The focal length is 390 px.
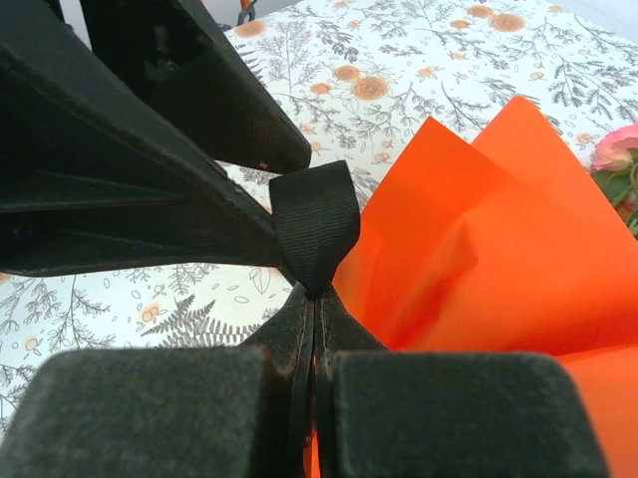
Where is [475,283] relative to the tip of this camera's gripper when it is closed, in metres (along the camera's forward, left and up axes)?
(0.057, -0.083, -0.005)

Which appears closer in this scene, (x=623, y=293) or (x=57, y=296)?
(x=623, y=293)

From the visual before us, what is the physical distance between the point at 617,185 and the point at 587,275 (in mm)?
135

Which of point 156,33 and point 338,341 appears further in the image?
point 156,33

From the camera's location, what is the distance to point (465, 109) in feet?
1.316

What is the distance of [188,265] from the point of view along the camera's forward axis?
0.333 meters

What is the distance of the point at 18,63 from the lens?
68 millimetres

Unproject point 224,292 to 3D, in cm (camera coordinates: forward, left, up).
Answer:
(31.5, 7.7, -4.4)

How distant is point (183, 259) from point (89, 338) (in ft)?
0.812

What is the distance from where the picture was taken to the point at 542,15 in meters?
0.478

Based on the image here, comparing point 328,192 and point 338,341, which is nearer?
point 338,341

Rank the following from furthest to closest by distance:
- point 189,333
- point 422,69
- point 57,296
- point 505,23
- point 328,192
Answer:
point 505,23 → point 422,69 → point 57,296 → point 189,333 → point 328,192

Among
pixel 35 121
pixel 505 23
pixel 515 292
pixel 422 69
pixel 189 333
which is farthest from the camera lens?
pixel 505 23

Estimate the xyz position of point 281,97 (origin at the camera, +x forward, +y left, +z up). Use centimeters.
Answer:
(44.5, 4.5, 16.0)

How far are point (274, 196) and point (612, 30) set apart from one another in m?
0.542

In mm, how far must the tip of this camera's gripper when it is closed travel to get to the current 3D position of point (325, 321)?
50

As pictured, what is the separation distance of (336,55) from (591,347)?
1.352 ft

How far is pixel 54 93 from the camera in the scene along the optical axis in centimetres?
7.3

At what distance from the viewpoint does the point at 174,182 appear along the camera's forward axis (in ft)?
0.319

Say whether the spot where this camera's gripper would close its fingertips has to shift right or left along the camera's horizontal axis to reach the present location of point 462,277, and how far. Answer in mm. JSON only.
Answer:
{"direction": "right", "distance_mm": 77}

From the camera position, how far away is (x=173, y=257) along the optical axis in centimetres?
11.6

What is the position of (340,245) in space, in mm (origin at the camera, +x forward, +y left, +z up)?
(119, -6, -2)

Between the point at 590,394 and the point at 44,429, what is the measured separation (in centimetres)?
21.0

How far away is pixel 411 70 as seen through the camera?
17.57 inches

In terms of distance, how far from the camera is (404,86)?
0.432 meters

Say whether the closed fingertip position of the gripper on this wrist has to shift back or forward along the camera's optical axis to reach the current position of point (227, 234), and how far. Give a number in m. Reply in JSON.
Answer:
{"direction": "back", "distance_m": 0.038}

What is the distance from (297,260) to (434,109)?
346 millimetres
